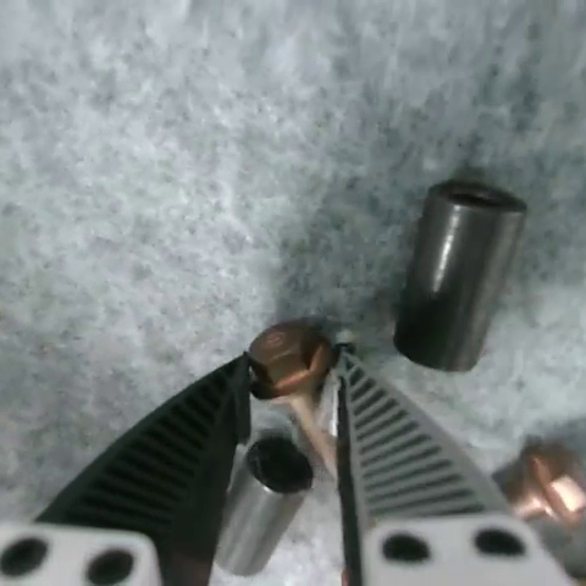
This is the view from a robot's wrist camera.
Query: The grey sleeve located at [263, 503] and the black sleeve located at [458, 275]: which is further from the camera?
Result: The grey sleeve is the farther one.
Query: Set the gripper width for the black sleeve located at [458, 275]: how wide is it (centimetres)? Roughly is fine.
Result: It's about 2 cm across.
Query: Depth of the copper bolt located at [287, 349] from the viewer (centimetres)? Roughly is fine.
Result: Around 12 cm.
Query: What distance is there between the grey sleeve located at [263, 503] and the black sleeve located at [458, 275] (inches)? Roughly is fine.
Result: Estimated: 3 in.
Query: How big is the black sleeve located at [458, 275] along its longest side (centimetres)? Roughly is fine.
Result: around 4 cm
